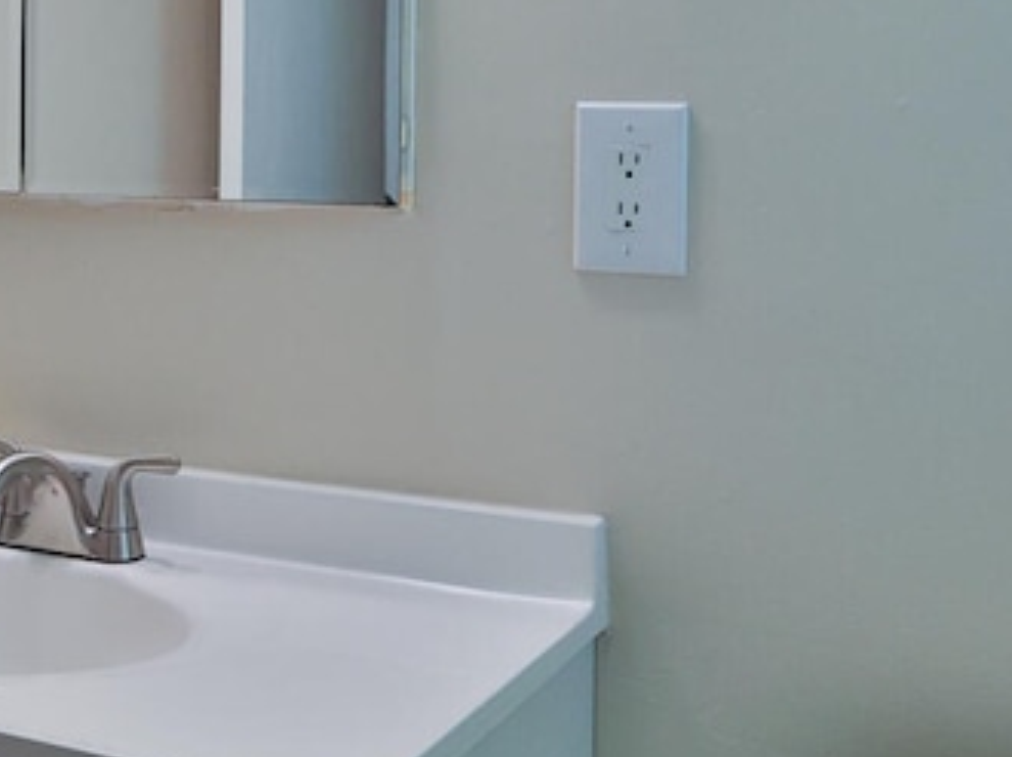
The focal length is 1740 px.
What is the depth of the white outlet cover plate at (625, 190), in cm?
128.1
